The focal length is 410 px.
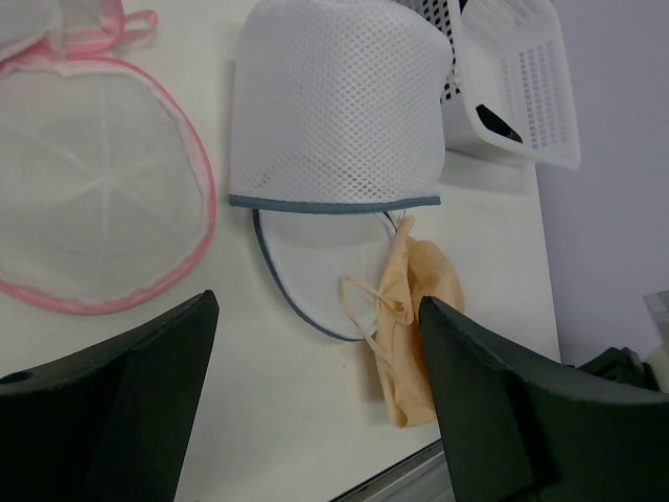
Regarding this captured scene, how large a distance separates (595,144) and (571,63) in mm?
166

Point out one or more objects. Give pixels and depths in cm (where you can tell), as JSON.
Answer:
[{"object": "bag", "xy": [335, 105], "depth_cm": 26.0}, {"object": "bra", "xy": [418, 314]}]

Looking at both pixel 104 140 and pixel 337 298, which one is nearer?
pixel 104 140

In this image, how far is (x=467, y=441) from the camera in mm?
97

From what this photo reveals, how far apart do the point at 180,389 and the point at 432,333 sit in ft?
0.258

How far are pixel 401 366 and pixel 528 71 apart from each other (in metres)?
0.569

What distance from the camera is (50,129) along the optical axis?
0.767 feet

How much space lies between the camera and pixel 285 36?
0.264 m

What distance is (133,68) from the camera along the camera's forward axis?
0.886 ft

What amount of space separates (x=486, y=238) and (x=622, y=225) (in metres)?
0.304

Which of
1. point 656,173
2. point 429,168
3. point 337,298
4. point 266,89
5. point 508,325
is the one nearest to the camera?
point 266,89

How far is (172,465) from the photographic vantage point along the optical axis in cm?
11.1

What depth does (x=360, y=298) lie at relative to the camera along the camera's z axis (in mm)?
380

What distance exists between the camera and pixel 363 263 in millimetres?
409

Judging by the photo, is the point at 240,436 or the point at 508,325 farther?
the point at 508,325

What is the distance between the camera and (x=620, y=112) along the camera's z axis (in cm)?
71.0

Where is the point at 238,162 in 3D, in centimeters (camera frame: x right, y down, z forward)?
(-6.8, -6.6, 29.5)

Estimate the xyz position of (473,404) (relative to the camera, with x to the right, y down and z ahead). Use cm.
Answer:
(3.2, 3.4, 9.3)
